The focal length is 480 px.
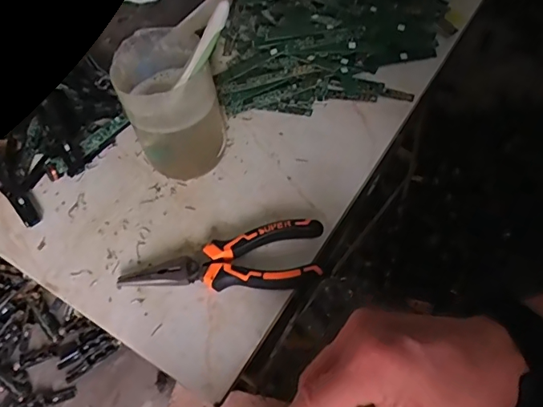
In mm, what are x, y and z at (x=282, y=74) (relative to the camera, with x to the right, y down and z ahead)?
(11, -125, 465)

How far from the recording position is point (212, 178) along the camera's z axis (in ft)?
1.403

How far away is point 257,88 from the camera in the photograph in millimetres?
472

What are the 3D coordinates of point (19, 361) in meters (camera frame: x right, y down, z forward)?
(-0.407, 0.256, 0.774)

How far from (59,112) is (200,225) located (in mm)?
189

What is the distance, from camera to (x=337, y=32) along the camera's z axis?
0.473 meters

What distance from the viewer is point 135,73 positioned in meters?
0.393

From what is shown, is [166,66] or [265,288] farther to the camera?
[166,66]

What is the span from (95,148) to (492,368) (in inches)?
14.43

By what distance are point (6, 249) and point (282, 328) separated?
238mm

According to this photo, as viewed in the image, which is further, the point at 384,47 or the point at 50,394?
the point at 50,394

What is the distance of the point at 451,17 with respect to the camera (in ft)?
1.684

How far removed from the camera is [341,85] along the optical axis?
18.69 inches

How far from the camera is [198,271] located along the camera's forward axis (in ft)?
1.187

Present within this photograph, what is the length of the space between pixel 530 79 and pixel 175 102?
0.776 meters

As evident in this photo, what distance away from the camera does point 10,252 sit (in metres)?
0.395

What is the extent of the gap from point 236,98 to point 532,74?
69.2 cm

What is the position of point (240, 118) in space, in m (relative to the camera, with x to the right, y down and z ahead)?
(-0.030, -0.083, 0.466)

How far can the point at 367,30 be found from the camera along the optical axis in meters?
0.475

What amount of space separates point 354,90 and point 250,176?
0.141m

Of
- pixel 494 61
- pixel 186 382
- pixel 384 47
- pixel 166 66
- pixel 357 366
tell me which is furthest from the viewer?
pixel 494 61

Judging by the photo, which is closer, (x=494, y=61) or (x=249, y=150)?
(x=249, y=150)

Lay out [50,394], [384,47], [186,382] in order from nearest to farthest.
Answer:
1. [186,382]
2. [384,47]
3. [50,394]
